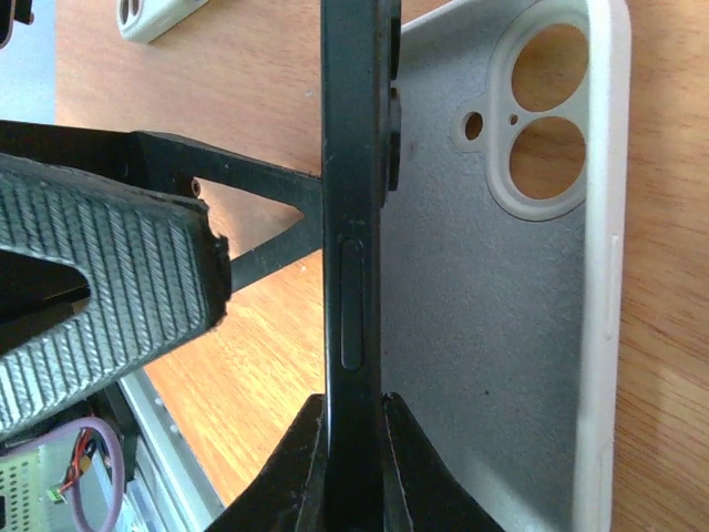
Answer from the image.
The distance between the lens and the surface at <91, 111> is 14in.
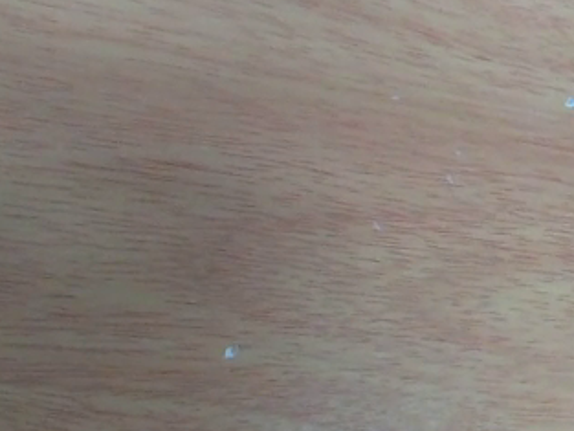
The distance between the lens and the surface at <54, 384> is 6in.
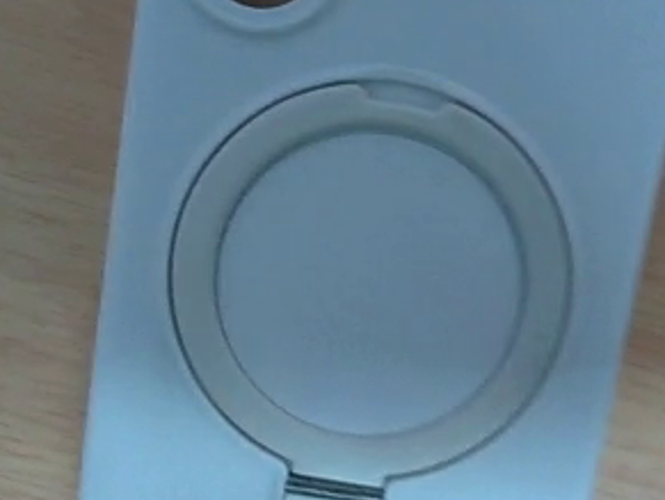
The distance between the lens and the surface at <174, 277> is 5in.
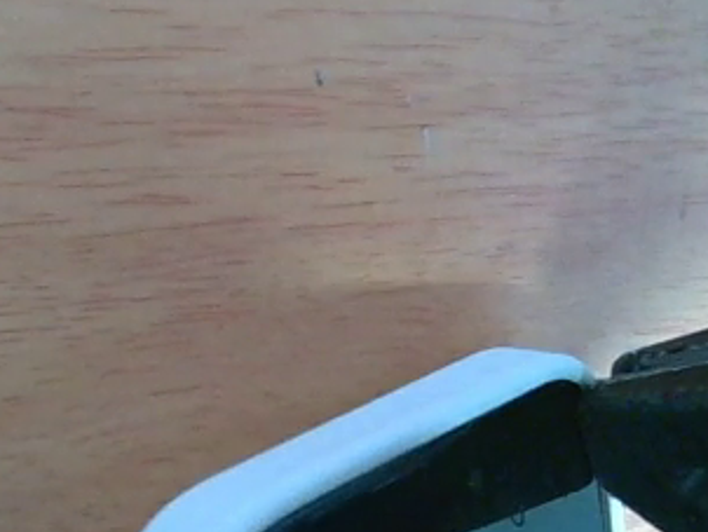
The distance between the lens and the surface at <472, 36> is 5in.
